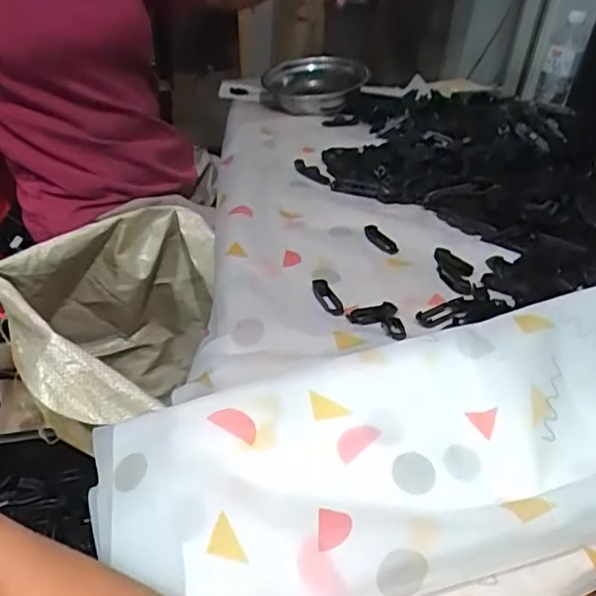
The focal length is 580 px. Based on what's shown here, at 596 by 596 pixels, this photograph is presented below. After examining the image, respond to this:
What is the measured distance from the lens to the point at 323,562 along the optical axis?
343 mm

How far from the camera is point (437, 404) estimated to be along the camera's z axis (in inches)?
17.53

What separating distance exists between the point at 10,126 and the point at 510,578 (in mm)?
799

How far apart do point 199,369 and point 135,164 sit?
492 millimetres

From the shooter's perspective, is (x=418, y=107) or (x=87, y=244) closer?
(x=87, y=244)

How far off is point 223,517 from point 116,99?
68.5cm

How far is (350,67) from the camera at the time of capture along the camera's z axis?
1063 millimetres

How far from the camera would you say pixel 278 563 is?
346 mm

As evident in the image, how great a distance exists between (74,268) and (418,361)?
0.494m

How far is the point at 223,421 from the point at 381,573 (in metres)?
0.156

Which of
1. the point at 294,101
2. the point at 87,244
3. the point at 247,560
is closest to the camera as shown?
the point at 247,560

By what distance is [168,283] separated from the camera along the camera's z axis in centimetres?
87.0

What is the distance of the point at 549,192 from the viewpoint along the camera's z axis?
0.757 metres

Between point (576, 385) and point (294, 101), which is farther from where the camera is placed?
point (294, 101)

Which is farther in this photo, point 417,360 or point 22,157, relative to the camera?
point 22,157

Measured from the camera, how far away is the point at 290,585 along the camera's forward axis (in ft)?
1.105

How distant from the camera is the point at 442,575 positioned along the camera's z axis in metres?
0.352

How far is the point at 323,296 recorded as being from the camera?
60.8 centimetres

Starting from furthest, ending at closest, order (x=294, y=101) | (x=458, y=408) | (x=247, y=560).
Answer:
(x=294, y=101) → (x=458, y=408) → (x=247, y=560)

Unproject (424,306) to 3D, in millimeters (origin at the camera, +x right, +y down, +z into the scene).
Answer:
(132, 9, 602)

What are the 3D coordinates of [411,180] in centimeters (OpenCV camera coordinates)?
(15.8, -16.5, 81.0)

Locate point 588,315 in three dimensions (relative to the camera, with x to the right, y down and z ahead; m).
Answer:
(0.235, 0.014, 0.468)

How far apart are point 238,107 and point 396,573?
0.890m
